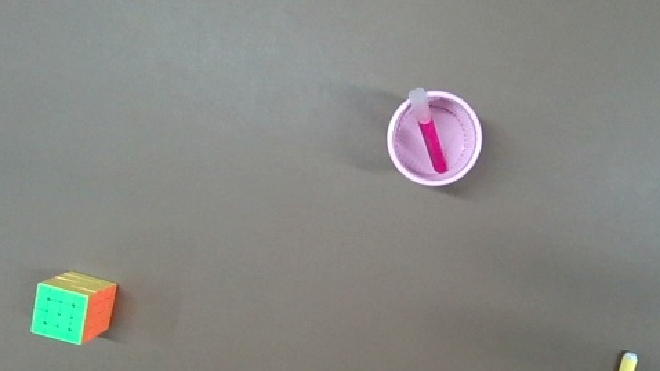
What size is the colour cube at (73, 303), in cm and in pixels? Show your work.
Real size ≈ 8.2 cm
Edge pixels: (66, 340), (80, 273)
Apparent size = √((80 − 66)² + (340 − 273)²) = 68 px
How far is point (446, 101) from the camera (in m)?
0.52
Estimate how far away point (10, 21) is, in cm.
60.1
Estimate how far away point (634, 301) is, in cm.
61.9
